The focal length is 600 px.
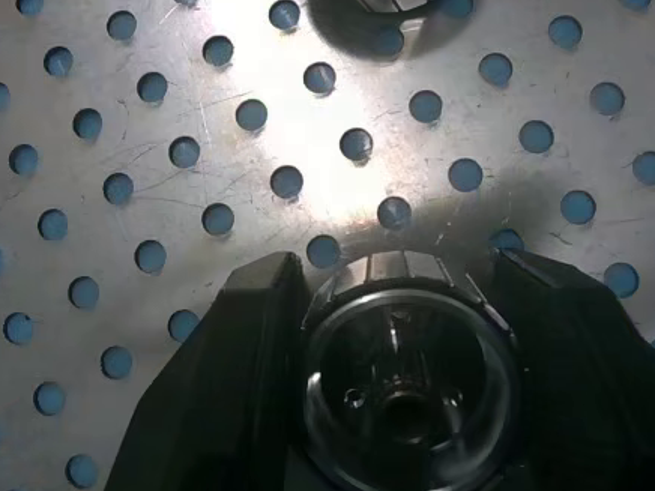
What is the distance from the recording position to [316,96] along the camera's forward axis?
0.114m

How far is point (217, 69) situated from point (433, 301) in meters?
0.064

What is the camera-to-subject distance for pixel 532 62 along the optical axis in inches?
4.27

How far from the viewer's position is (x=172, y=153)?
0.118 metres

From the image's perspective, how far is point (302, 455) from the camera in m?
0.093

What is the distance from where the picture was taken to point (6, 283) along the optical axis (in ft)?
0.396

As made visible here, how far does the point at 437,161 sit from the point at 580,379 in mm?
50

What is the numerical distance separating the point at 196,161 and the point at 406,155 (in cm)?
4.1

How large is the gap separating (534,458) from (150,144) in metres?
0.089

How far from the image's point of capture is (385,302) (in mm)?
89

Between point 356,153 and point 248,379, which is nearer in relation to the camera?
point 248,379

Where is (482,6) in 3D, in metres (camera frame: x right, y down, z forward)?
(0.030, -0.046, 0.110)

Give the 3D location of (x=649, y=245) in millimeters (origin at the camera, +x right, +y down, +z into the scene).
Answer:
(58, 0, 104)

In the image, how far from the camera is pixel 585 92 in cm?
10.7

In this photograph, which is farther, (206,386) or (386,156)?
(386,156)

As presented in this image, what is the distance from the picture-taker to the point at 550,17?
108 mm

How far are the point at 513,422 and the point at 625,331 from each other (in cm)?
2.2

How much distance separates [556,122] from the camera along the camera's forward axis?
0.108 m

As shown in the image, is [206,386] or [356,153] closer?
[206,386]

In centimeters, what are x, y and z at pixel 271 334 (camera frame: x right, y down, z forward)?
(-0.8, 1.2, 8.0)

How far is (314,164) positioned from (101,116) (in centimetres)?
4.6
